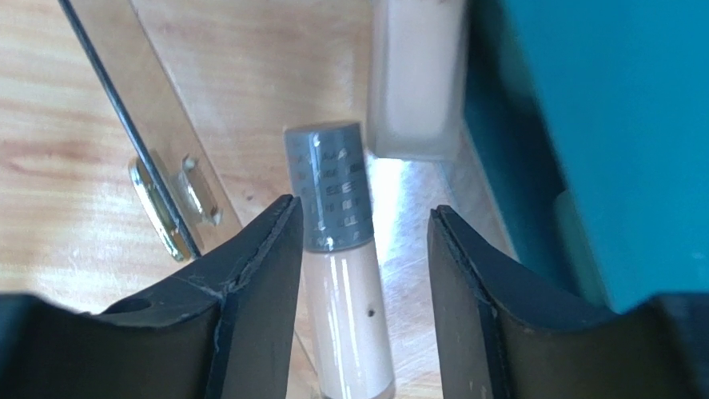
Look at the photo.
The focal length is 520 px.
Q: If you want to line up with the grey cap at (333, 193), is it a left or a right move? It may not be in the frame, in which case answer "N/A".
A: Left
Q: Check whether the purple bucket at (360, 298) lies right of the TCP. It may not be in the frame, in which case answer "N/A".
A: N/A
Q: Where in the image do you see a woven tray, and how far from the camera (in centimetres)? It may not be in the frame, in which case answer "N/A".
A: N/A
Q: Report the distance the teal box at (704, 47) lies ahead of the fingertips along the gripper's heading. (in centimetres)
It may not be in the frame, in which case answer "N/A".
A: 4.7 centimetres
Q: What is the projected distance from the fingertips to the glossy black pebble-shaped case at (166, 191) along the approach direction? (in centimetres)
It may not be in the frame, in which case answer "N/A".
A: N/A
